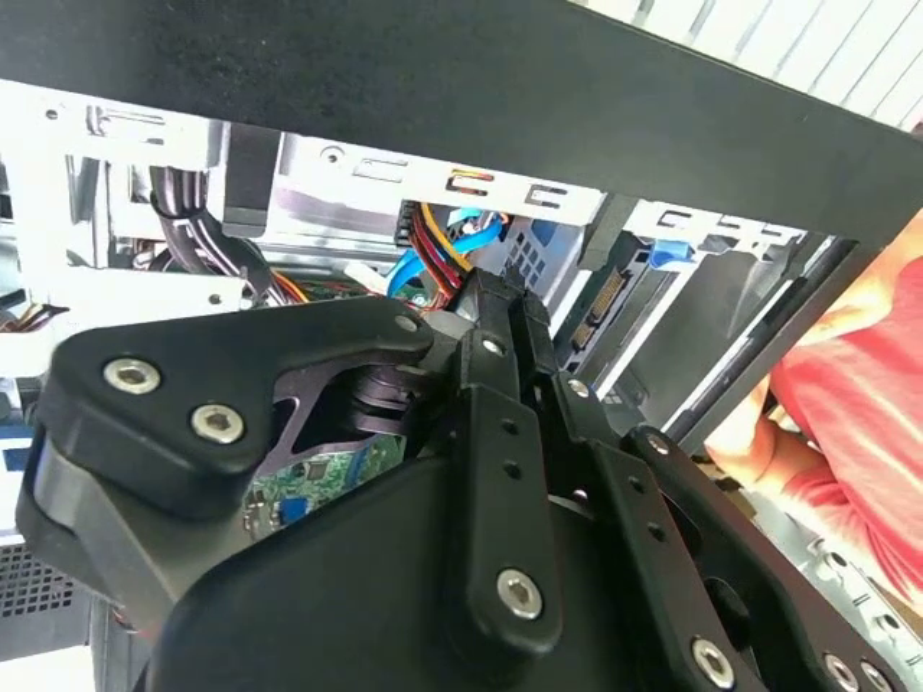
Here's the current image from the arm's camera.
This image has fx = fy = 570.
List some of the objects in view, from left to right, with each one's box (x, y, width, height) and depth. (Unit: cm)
black cable bundle: [150, 167, 136, 137], 16.0 cm
green circuit board: [251, 437, 153, 73], 46.8 cm
red and yellow wire: [273, 271, 37, 33], 26.1 cm

